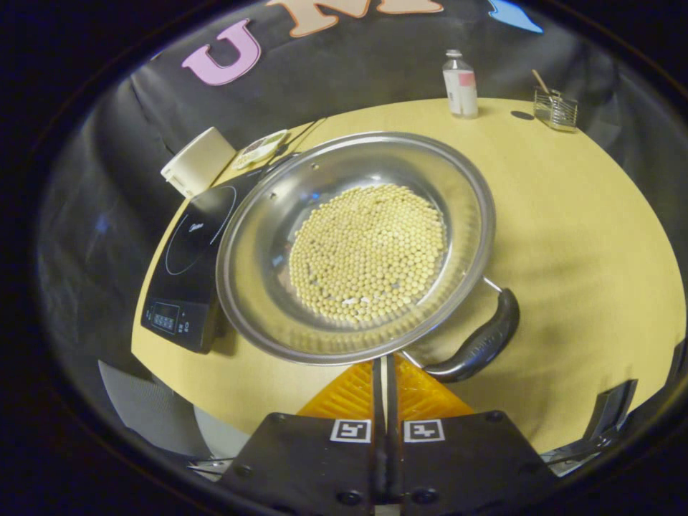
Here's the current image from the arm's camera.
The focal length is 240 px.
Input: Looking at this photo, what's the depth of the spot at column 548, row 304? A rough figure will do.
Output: Approx. 14 centimetres
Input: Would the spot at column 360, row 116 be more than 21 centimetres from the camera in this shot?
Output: Yes
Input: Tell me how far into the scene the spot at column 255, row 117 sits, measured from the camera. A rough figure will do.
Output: Approx. 54 centimetres
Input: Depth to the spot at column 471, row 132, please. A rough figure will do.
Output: Approx. 31 centimetres
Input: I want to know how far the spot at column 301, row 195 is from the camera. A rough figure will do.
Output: Approx. 29 centimetres
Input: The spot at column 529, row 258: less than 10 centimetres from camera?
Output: No
